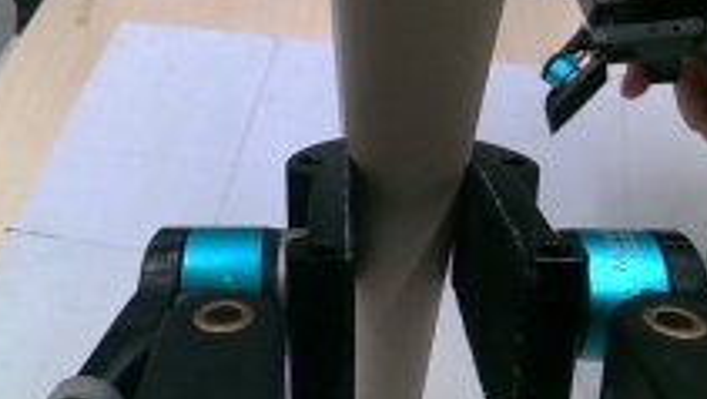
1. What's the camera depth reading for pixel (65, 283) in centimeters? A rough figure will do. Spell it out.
Forty-three centimetres.
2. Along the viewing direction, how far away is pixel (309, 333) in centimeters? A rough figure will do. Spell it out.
Eight centimetres.
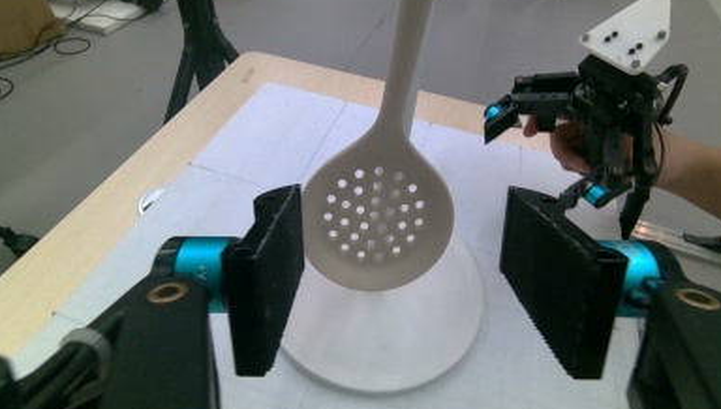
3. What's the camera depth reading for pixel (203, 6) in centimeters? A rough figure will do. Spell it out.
One hundred nineteen centimetres.
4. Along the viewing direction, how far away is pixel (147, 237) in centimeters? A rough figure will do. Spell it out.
Forty-one centimetres.
